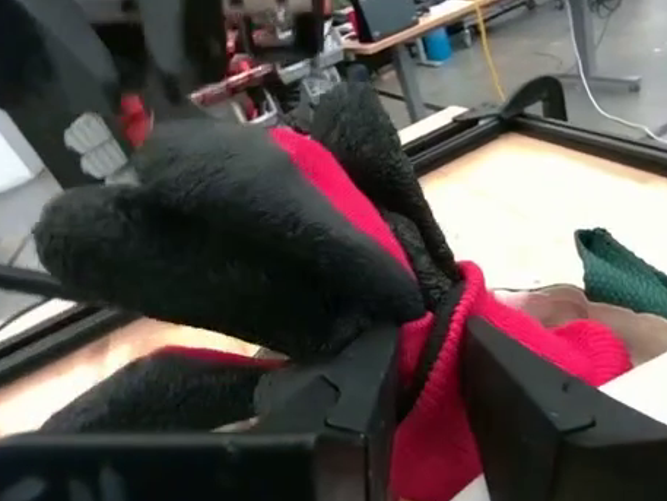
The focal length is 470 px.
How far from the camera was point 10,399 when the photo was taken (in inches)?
19.52

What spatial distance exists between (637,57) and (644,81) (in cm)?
43.5

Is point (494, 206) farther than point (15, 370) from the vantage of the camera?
No

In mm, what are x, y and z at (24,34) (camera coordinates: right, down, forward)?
(-101, -71, 166)

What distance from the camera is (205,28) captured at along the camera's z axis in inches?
7.40

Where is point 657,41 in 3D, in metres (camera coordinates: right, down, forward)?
(2.100, -1.359, 2.874)

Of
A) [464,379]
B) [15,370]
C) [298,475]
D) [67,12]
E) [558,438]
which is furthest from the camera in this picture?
[15,370]

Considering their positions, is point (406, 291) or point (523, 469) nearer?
point (523, 469)

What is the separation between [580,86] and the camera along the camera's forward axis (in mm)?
2734

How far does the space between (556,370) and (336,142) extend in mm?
79

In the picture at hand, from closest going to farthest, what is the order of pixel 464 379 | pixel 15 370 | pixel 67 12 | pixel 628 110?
pixel 464 379
pixel 67 12
pixel 15 370
pixel 628 110

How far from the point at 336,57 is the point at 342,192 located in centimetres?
210.6

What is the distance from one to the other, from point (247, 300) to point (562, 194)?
1.316 ft

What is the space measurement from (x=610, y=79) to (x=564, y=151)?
8.589ft

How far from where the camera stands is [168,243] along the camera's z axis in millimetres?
107

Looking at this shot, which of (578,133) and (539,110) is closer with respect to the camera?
(578,133)

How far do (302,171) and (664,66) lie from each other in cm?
326.1

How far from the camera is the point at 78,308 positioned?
56.0 centimetres

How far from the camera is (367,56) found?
2.194m

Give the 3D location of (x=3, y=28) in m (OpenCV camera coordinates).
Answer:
(-0.106, -0.072, 0.164)

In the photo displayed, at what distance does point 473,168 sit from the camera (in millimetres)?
541

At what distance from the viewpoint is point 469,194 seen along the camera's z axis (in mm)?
495

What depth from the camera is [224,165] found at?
4.03 inches
